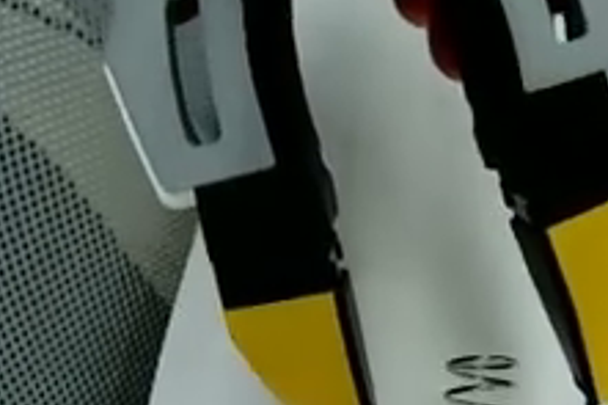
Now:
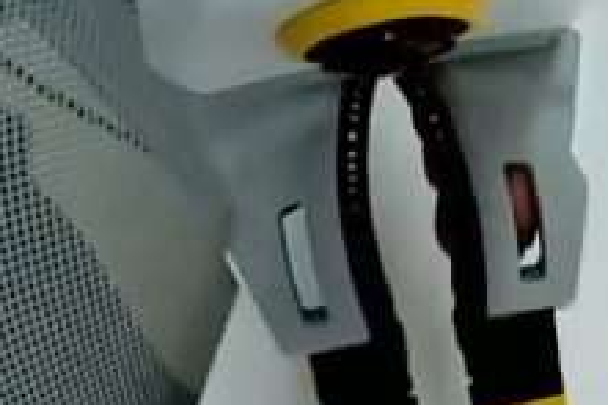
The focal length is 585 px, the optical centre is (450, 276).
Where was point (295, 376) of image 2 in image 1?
hidden
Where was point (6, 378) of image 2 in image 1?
out of view
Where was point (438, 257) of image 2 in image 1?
[434, 141]
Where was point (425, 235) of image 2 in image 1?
[417, 119]
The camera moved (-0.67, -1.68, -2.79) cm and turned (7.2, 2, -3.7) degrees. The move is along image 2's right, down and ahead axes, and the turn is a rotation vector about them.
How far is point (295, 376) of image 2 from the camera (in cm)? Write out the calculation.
In image 1: hidden, so can't triangulate
Depth by eye ≈ 23.6 cm
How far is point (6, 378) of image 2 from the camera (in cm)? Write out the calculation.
In image 1: out of view, so can't triangulate
Depth by eye ≈ 16.4 cm
